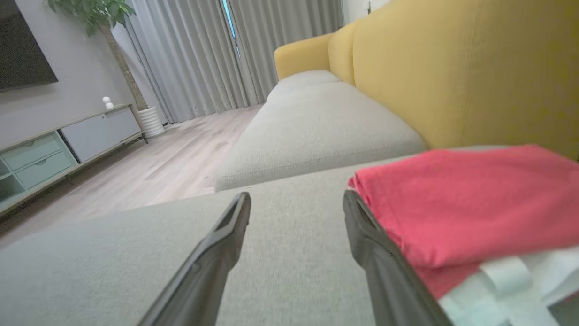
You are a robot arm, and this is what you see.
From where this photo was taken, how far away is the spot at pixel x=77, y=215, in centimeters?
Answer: 141.4 cm
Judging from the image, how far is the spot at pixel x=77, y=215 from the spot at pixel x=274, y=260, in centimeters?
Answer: 178.8 cm
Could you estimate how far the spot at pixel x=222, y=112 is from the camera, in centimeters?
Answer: 365.6 cm
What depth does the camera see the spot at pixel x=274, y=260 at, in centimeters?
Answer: 22.8 cm
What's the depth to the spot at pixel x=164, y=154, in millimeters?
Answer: 2217 mm
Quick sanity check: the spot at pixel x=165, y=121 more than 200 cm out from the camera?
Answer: Yes
